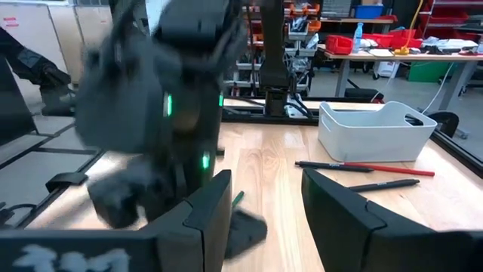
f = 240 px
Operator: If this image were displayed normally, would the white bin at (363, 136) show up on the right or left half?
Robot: Right
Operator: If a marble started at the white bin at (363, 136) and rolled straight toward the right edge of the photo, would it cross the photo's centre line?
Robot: No
